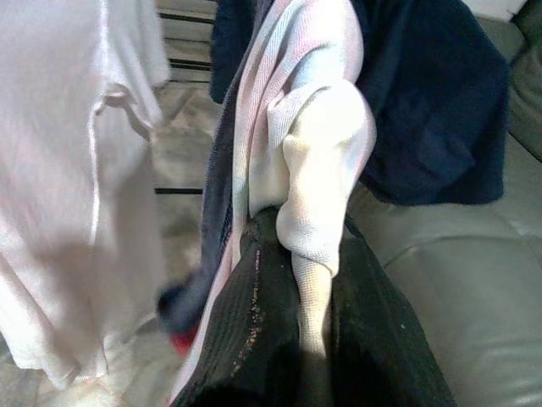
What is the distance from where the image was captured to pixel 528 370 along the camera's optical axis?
406 mm

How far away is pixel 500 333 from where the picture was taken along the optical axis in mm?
429

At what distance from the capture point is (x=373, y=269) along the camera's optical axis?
0.067 meters

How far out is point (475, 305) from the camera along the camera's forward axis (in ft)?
1.470

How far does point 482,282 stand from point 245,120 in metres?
0.498

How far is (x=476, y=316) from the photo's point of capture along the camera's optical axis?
44.0 cm

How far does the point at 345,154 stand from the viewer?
75 mm

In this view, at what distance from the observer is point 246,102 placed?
0.092m

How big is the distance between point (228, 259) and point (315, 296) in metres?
0.048

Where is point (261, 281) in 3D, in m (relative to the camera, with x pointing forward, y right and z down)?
(0.061, -0.002, 0.015)

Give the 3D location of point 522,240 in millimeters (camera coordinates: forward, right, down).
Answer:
(545, 401, 65)

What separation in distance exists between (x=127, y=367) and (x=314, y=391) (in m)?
0.780

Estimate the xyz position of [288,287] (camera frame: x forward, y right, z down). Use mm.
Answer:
(63, 3, 16)

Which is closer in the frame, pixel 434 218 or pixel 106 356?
pixel 434 218

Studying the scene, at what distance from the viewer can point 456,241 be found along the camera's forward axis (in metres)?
0.501

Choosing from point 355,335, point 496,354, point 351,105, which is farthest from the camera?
point 496,354

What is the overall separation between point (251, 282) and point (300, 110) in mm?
41

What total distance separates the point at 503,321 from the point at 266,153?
0.489 metres

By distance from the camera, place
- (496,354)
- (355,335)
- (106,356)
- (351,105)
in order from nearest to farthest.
(355,335)
(351,105)
(496,354)
(106,356)

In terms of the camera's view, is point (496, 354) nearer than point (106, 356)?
Yes

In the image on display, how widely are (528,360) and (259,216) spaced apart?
1.606 feet

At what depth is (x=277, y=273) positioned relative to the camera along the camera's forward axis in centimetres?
6.4

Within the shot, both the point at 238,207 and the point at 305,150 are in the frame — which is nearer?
the point at 305,150
